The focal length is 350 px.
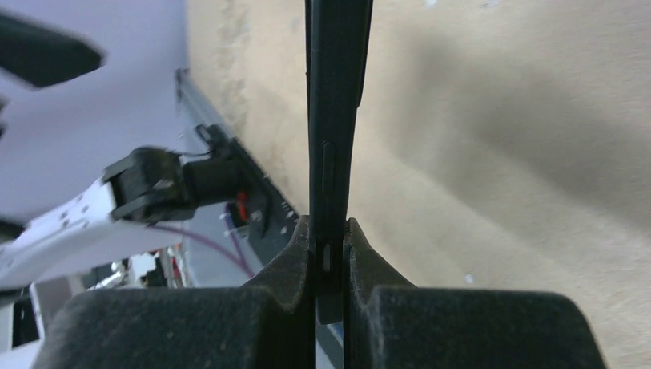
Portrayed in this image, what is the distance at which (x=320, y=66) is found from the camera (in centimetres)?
8.0

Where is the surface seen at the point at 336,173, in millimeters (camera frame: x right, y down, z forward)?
(3, -3, 99)

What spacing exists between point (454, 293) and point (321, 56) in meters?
0.06

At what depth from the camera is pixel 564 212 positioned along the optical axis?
158mm

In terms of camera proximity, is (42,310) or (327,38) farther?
(42,310)

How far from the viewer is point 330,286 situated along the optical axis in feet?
0.30

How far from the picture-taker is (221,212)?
58.9 centimetres

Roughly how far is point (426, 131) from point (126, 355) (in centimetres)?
20.7

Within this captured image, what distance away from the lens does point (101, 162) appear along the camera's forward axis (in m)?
0.68

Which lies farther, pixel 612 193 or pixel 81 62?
pixel 81 62

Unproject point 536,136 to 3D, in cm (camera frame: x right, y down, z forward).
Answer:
(10.1, -2.3, 16.2)

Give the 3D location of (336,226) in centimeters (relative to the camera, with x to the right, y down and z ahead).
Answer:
(0.4, 1.3, 11.0)

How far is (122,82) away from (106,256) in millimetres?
568

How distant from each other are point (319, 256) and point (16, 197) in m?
0.76

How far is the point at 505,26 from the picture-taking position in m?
0.16

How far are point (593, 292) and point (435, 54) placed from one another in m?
0.14

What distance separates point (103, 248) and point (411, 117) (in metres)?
0.99

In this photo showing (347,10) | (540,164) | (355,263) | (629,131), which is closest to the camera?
(347,10)

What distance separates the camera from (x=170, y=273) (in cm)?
154.9

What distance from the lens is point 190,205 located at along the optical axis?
424 mm

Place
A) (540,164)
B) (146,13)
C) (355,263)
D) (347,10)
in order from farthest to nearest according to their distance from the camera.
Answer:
(146,13) > (540,164) > (355,263) > (347,10)

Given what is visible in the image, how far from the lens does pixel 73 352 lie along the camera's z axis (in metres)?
0.03

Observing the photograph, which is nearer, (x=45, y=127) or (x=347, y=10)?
(x=347, y=10)
